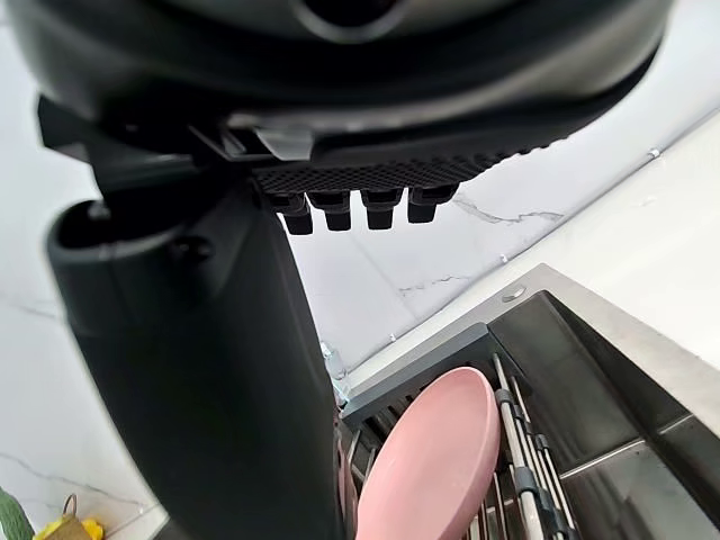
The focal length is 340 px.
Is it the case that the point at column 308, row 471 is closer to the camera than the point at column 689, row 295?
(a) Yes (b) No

(a) Yes

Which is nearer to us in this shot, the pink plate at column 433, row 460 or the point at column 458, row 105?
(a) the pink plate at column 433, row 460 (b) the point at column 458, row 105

(b) the point at column 458, row 105

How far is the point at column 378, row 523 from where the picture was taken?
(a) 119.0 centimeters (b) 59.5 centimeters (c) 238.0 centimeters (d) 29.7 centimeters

(d) 29.7 centimeters

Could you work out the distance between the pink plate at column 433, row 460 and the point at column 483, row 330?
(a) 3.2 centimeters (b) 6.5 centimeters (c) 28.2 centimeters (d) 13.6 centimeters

(d) 13.6 centimeters

